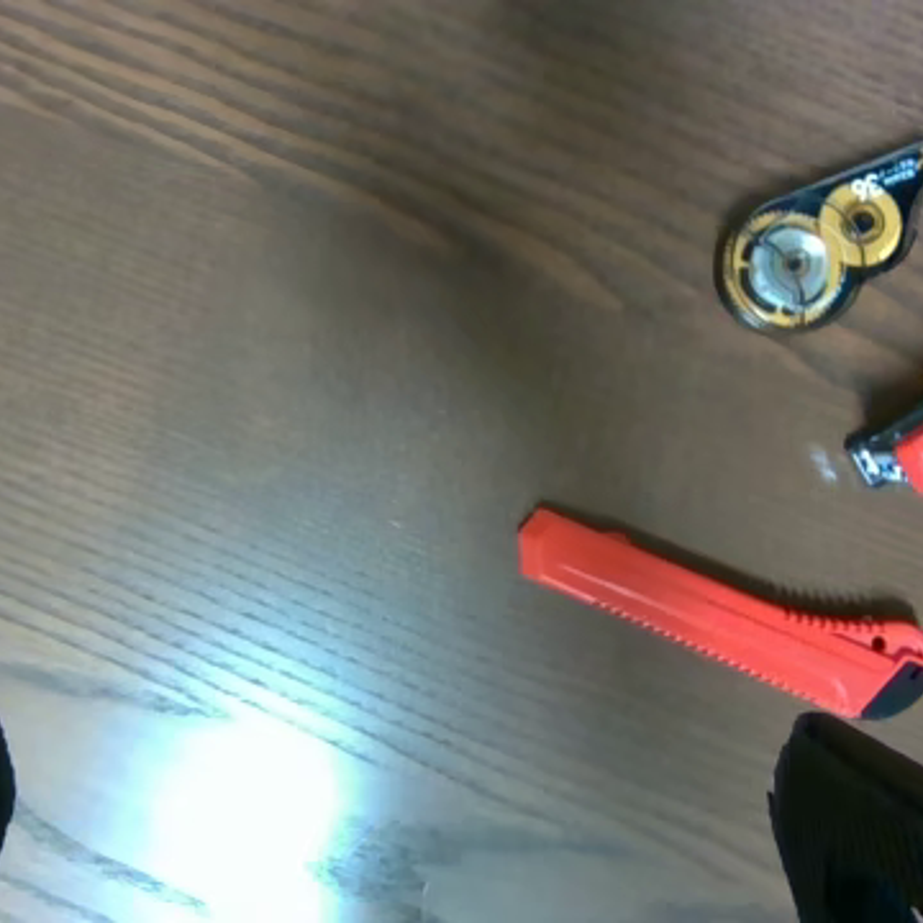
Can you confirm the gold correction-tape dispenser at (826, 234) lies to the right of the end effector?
Yep
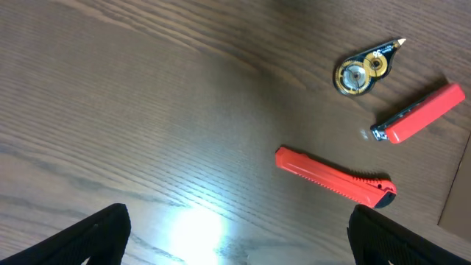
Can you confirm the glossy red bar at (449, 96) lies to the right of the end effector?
Yep
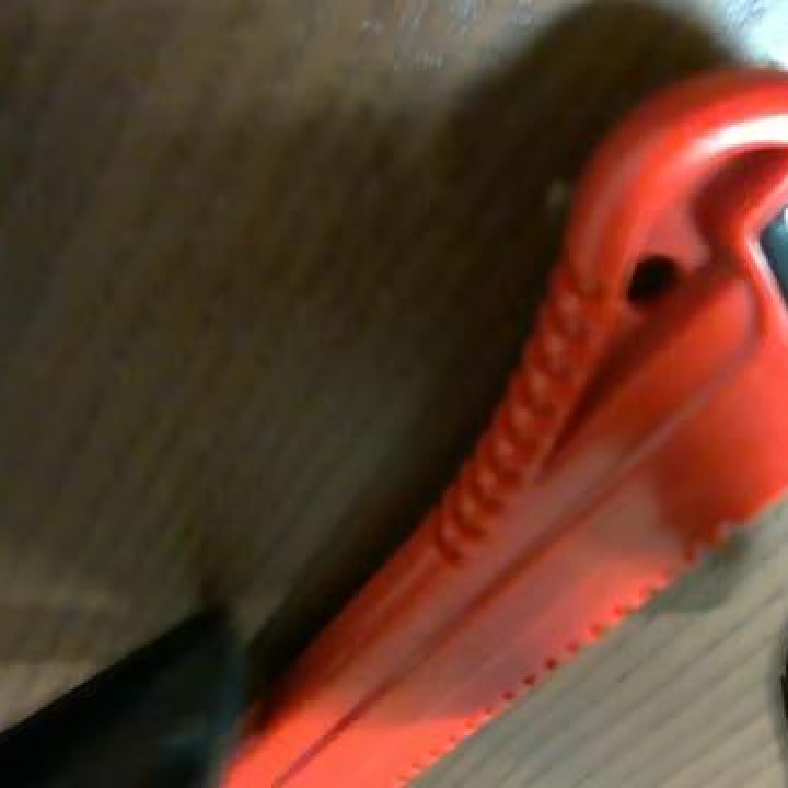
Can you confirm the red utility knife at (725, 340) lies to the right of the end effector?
Yep
